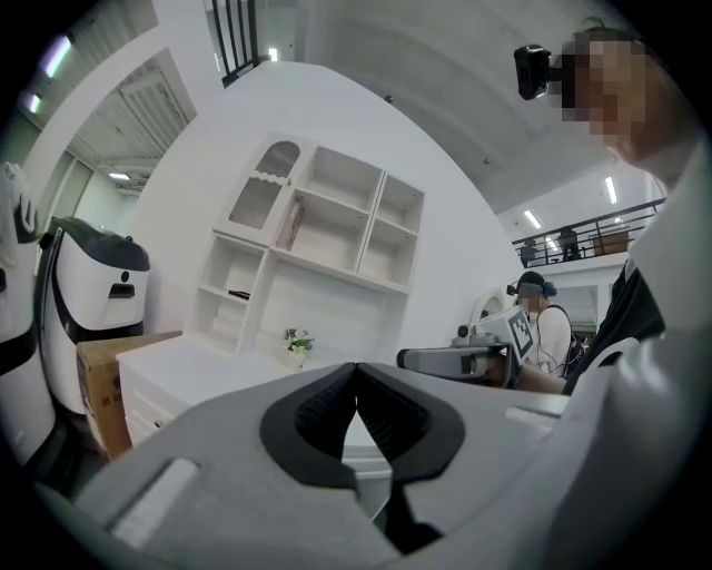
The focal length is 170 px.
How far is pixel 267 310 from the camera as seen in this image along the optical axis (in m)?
0.89

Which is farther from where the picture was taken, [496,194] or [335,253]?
[496,194]

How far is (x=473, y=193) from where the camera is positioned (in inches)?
56.94

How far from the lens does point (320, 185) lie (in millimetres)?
1007

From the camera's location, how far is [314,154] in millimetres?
791

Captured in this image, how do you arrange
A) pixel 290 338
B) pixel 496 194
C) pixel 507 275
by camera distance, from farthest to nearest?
pixel 496 194, pixel 507 275, pixel 290 338

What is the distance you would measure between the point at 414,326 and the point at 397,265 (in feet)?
1.45

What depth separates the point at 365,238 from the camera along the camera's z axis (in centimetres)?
80.0

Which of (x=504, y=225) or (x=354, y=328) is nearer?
(x=354, y=328)

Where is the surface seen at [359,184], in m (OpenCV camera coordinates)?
(0.033, -0.655, 1.021)

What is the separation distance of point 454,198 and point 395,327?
133.5 cm

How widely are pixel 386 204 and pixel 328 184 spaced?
1.386ft

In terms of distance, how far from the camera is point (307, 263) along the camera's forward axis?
2.585ft

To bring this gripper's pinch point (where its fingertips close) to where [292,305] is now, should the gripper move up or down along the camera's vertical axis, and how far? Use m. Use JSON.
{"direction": "down", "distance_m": 0.077}

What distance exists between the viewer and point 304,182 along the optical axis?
32.87 inches

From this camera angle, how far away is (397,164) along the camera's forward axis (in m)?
1.21

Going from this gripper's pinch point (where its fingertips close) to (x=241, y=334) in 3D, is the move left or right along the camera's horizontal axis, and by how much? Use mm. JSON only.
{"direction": "left", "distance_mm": 491}

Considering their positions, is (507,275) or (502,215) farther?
(502,215)

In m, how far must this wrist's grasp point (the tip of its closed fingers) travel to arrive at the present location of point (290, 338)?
0.73

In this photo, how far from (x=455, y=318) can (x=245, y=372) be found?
1.50 m

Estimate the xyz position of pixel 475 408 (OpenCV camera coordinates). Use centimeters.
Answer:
(4.1, 4.3, 4.2)

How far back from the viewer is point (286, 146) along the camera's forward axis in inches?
28.70

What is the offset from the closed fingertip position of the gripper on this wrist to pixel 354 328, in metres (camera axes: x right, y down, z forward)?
(-0.012, 0.227, 0.890)

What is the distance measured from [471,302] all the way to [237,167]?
207.8 centimetres

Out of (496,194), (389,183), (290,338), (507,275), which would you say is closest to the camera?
(290,338)

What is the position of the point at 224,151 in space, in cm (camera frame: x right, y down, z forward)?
(-96.4, -96.8, 85.8)

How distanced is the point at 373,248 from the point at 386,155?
2.831ft
